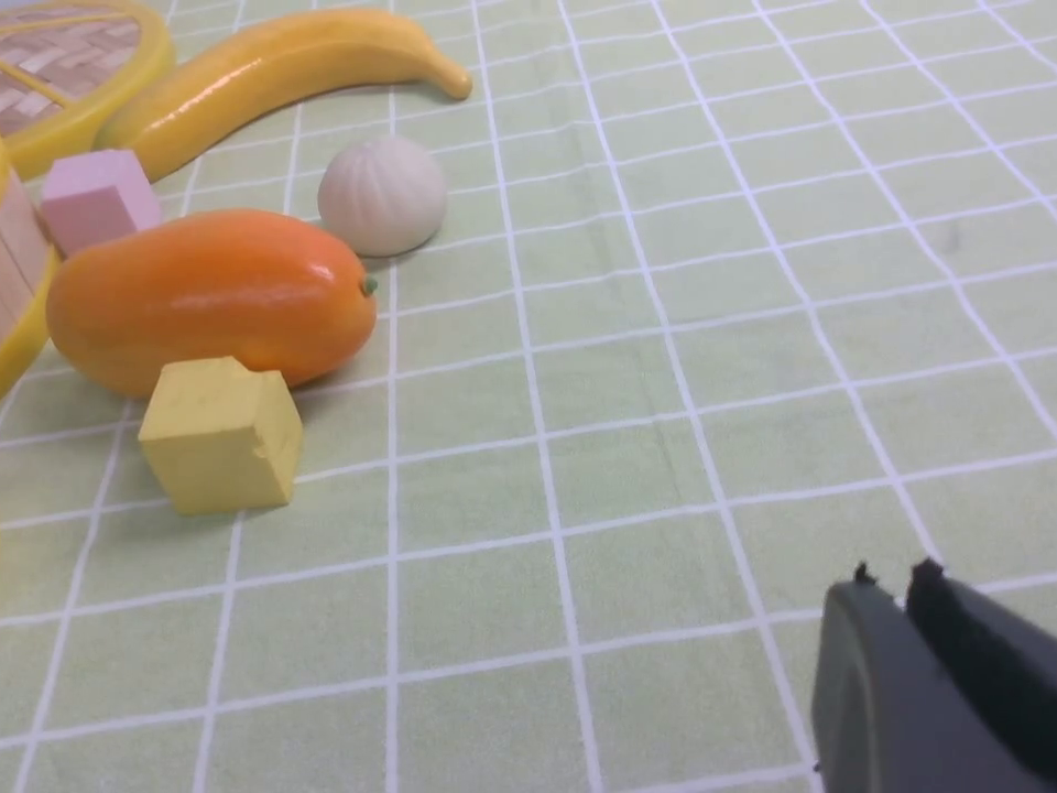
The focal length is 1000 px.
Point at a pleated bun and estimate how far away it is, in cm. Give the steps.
Pixel: (382, 196)
Edge pixels: (320, 213), (446, 180)
Size in pixels = √((446 - 320)² + (213 - 180)²) = 130 px
Real size ≈ 5.3 cm
Depth = focal length · real size / size in pixels = 1000 · 5.3 / 130 = 40.8 cm
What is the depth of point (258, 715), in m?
0.271
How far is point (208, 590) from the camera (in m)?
0.304
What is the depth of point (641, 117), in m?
0.458
